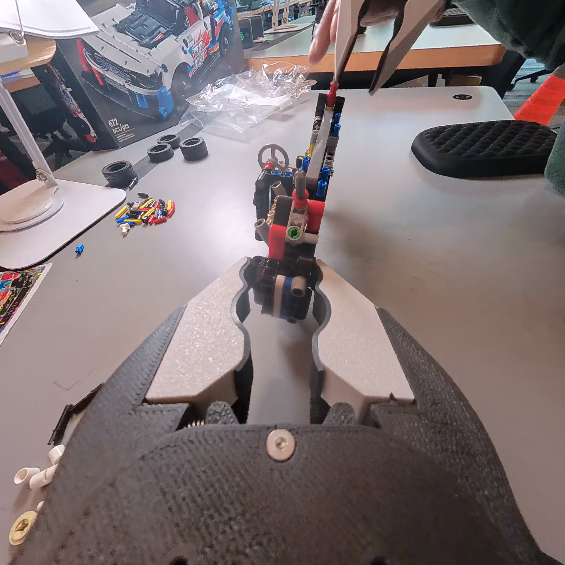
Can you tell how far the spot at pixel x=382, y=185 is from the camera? 31.1 centimeters
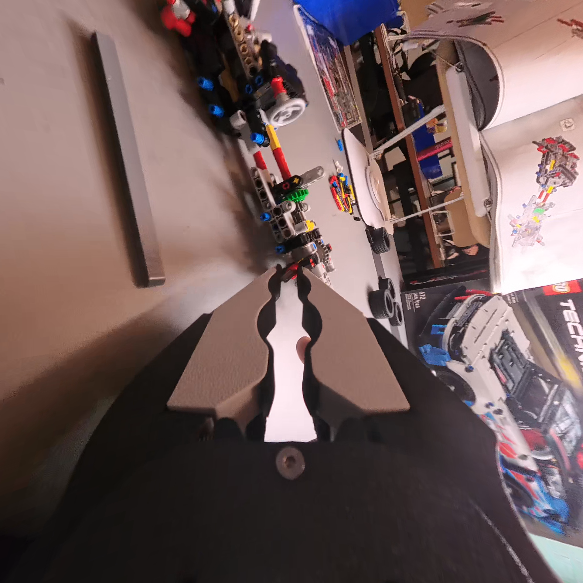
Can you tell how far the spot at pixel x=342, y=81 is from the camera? 46.3 centimeters
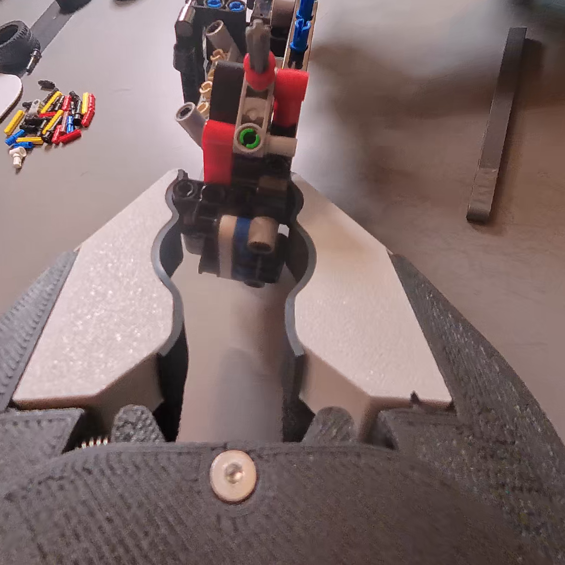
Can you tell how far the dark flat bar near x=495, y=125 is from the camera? 18.2 centimeters
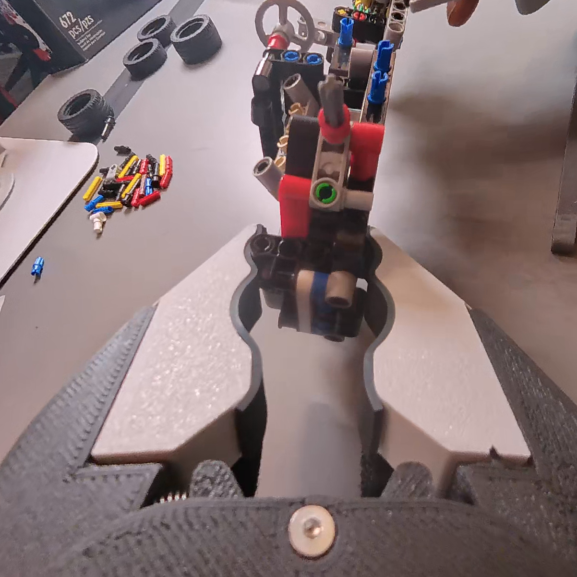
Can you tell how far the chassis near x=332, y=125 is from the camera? 9.2 centimeters
